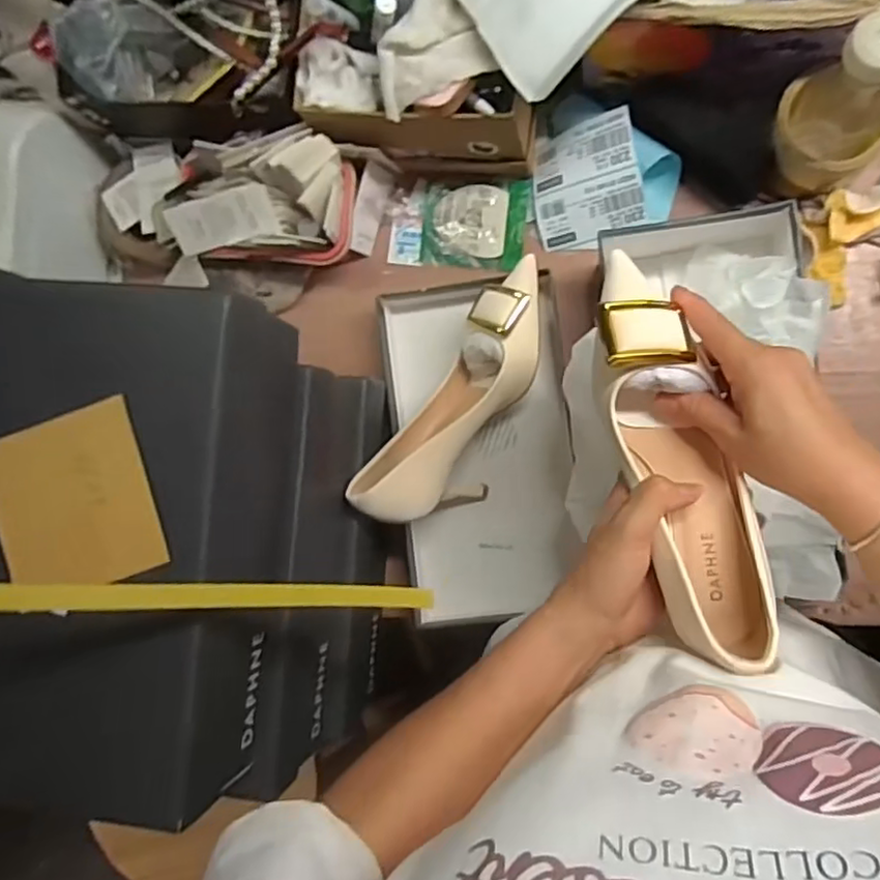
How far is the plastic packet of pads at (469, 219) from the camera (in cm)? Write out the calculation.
Edges: (423, 219), (530, 218)
Physical size parallel to the image plane ≈ 10.1 cm
Apparent size = √((530 − 423)² + (219 − 218)²) = 107 px
Focal length ≈ 680 px
Depth = focal length × physical size ÷ apparent size = 680 × 10.1 ÷ 107 = 64.2 cm
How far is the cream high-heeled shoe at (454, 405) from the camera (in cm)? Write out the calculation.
Edges: (537, 262), (364, 514)
Physical size parallel to the image plane ≈ 26.2 cm
Apparent size = √((537 − 364)² + (514 − 262)²) = 306 px
Depth = focal length × physical size ÷ apparent size = 680 × 26.2 ÷ 306 = 58.2 cm
